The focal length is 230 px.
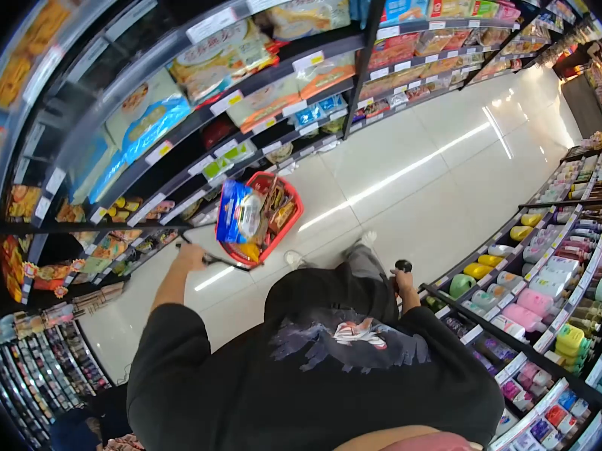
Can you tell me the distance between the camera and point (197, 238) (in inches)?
49.70

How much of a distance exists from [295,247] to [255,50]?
3.716 ft

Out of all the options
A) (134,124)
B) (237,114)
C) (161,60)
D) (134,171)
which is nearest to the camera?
(161,60)

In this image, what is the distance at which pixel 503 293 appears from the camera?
77.3cm

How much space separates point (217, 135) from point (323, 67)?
18.16 inches

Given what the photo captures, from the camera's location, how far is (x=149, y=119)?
47.6cm

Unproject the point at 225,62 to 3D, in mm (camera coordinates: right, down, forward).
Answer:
(-200, -423, 467)

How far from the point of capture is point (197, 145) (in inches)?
31.60

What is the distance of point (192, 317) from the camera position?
352 mm

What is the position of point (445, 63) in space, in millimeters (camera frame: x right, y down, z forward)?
(744, -860, 810)

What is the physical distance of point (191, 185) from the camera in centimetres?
100.5

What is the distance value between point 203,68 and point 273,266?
118.0 centimetres

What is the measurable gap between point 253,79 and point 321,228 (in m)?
1.062

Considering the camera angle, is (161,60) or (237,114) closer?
(161,60)

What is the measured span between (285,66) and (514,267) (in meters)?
1.464

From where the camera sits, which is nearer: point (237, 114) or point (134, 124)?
point (134, 124)

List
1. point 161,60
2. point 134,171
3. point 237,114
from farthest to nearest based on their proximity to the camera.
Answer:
point 237,114
point 134,171
point 161,60

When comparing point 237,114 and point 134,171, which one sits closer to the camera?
point 134,171

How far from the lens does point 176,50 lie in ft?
1.002

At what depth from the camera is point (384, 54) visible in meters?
0.664

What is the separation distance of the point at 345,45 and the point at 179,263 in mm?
762

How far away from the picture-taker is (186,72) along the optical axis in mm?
451

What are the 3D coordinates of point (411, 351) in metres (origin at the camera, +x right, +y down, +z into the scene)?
(0.138, 0.159, 0.236)
